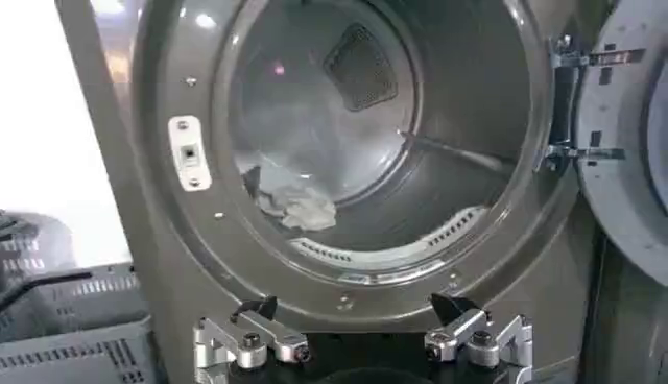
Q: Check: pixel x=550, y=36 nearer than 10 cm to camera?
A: nope
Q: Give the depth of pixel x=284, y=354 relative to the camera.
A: about 11.8 cm
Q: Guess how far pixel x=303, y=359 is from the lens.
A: about 11.9 cm
